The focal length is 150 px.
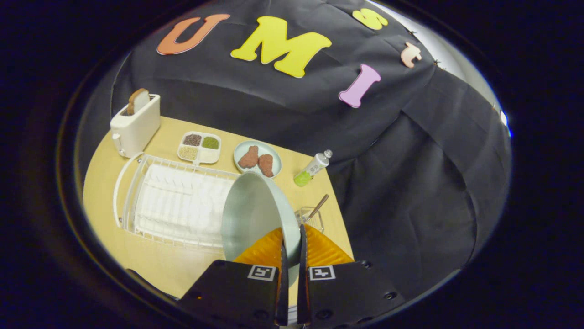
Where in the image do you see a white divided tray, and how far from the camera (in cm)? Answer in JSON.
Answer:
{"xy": [199, 147], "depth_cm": 47.5}

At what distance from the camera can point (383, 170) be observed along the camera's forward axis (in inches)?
33.55

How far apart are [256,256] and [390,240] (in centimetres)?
97.5

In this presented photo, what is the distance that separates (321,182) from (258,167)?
12.92 inches

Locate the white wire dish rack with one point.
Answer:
(173, 200)

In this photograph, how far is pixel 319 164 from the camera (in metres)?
0.528

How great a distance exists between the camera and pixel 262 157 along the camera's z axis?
58.5cm

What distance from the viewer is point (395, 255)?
0.593m

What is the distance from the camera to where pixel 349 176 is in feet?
3.511

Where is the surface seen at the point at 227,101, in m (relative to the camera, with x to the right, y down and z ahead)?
(-0.311, -0.346, 0.548)

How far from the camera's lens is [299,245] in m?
0.109

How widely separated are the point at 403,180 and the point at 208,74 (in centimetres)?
120.2

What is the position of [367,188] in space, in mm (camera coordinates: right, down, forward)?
(498, 164, 925)

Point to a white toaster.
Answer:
(135, 123)

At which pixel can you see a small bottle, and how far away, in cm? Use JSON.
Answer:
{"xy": [312, 169], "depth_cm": 55.1}

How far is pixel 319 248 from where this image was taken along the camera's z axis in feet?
0.318

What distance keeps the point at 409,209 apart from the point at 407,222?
0.088 metres

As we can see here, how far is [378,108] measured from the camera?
28.11 inches

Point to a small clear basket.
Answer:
[315,219]

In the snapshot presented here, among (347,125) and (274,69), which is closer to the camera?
(274,69)

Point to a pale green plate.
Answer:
(248, 214)

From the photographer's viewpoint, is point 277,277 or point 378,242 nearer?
point 277,277

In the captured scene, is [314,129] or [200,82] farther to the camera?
[314,129]
